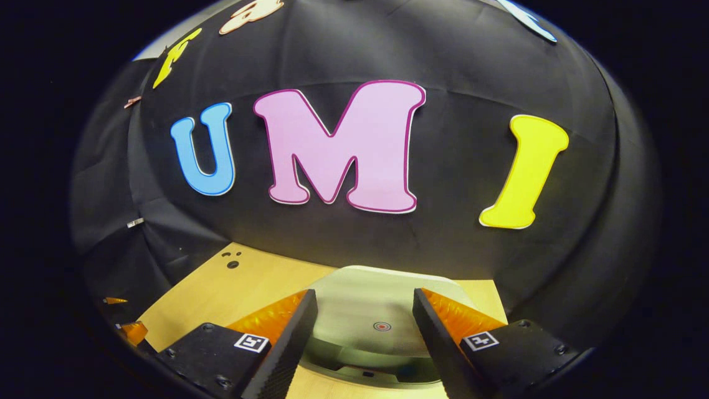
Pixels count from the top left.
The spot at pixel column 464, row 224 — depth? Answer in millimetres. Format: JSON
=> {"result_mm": 389}
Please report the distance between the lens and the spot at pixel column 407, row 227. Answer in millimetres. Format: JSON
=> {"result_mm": 435}
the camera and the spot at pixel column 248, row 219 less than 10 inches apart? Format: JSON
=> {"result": false}
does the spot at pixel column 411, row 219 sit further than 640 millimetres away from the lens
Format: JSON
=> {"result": false}
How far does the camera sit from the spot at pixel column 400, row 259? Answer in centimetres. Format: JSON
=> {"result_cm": 51}
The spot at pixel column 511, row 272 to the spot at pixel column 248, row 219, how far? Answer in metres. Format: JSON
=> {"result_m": 0.85}
